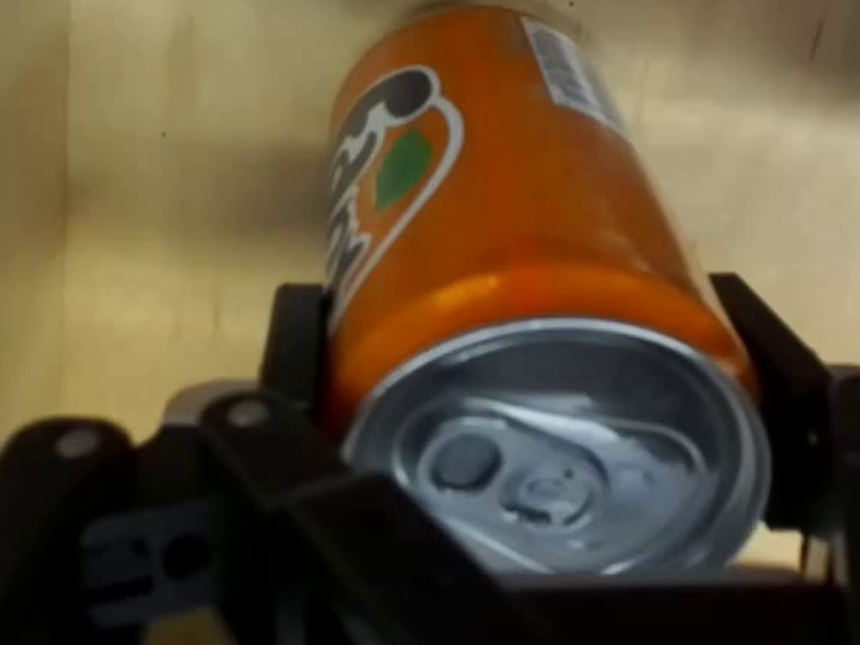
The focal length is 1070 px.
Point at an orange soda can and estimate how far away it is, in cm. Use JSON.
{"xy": [538, 364], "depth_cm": 12.7}
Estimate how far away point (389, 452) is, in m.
0.132
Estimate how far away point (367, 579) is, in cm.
8.9
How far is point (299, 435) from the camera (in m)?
0.119
